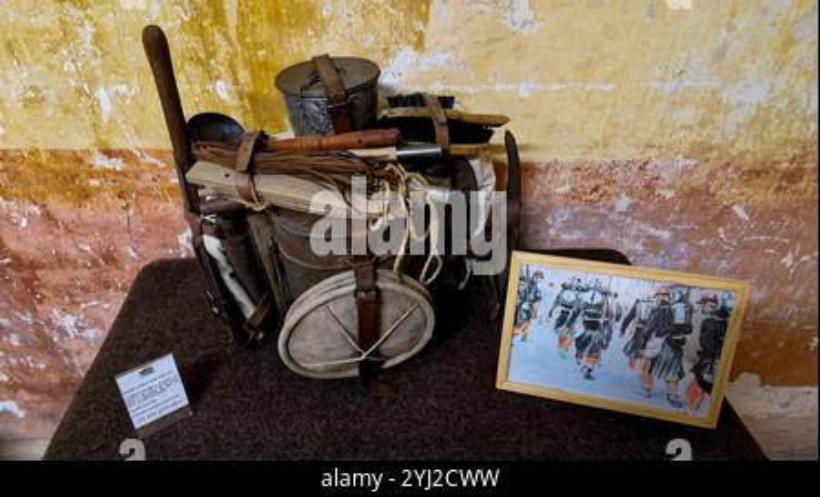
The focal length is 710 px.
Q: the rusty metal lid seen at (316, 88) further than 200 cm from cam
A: no
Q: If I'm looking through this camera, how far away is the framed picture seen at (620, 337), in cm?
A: That's 111.9 cm.
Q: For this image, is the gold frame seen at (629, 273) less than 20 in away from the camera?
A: no
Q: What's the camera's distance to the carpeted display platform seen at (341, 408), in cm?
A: The carpeted display platform seen at (341, 408) sits about 117.9 cm away.
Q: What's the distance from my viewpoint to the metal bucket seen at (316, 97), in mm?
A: 1076 mm or so.
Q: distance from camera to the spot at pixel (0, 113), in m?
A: 1.324 m or so.
